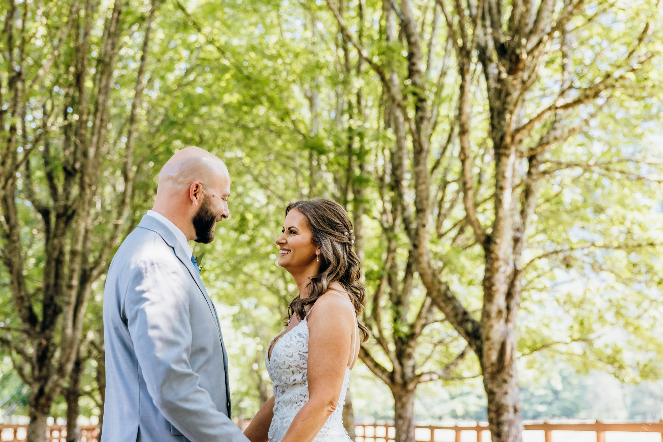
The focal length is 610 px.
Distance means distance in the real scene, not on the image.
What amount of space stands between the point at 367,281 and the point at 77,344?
16.7 feet

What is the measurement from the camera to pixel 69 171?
11.2 meters

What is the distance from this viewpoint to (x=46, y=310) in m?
11.5

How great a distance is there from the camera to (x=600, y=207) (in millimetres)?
12464

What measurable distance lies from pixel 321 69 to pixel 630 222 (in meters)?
6.51

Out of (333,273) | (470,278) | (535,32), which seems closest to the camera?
(333,273)

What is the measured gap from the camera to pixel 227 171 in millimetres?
2589

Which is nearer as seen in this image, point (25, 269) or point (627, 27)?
point (627, 27)

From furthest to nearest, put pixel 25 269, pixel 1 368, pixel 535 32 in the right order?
pixel 1 368
pixel 25 269
pixel 535 32

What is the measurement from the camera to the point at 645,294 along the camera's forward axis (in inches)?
477

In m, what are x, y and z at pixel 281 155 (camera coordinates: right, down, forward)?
(-1.04, -1.35, 12.66)

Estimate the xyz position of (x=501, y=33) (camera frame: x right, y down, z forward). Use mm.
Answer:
(2212, -2437, 7928)

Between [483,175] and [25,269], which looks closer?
[483,175]

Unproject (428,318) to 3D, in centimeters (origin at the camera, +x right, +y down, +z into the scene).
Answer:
(199, 199, 1236)

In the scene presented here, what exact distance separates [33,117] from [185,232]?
37.1 feet

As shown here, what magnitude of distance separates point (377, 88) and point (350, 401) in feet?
19.7

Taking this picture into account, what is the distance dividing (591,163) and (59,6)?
8.50m

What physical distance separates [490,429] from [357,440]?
12.7 m

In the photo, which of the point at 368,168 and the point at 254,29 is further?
the point at 254,29

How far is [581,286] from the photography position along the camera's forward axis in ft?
44.0

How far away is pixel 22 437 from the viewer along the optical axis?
14838 mm

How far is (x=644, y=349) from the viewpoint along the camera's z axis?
12818 millimetres

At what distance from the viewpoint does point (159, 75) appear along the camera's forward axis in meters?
13.0
